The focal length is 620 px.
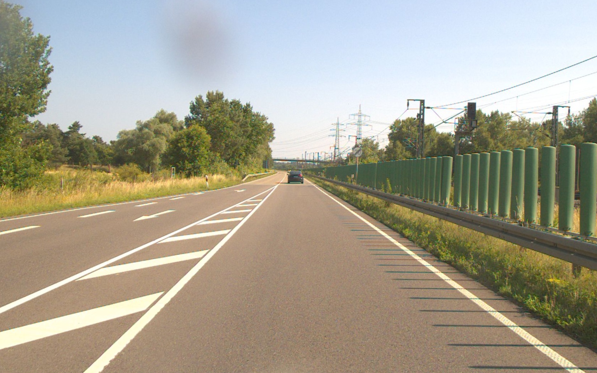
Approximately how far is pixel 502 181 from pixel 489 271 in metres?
3.09

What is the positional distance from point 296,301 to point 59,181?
24.8m

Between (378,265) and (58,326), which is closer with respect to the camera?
(58,326)

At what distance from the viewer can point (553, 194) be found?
9561mm

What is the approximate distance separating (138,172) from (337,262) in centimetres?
3169

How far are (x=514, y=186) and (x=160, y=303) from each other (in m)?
6.76

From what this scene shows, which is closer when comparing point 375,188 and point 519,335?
point 519,335

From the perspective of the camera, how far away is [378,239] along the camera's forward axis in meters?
13.8

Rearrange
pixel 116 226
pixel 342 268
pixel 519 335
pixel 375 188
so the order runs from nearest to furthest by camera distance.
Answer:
1. pixel 519 335
2. pixel 342 268
3. pixel 116 226
4. pixel 375 188

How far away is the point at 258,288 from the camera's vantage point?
8035mm

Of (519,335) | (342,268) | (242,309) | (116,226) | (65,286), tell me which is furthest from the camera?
(116,226)

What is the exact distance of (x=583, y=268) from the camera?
28.0ft

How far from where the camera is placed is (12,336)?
570 centimetres

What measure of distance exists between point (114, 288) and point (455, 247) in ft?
20.4

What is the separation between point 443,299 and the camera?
24.5 ft

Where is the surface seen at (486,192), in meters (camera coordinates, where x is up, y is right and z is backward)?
(-0.12, 3.93, -12.89)

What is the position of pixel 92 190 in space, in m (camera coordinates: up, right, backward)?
(-0.20, -10.34, -31.35)

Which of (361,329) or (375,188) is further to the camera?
(375,188)

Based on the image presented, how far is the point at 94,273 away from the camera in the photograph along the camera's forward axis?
9.35 m

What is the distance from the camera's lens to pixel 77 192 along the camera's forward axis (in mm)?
30081

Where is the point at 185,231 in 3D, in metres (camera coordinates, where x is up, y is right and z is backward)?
(-1.04, -2.77, -15.24)

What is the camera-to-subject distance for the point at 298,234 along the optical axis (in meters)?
14.6

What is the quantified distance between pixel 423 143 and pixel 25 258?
52847 mm
